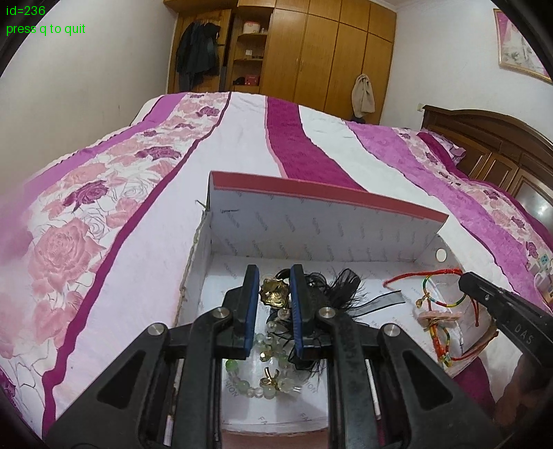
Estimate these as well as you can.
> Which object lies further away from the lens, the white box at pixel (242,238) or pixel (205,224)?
The white box at pixel (242,238).
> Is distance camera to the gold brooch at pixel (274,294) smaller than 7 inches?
Yes.
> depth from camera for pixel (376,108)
88.0 inches.
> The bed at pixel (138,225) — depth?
8.2 inches.
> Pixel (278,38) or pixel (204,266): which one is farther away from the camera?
Pixel (278,38).
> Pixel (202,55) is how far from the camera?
77.5 inches.
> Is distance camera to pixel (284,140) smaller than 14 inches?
No.
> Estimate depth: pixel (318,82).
81.7 inches.
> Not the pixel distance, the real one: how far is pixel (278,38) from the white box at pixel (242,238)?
102.1 inches.
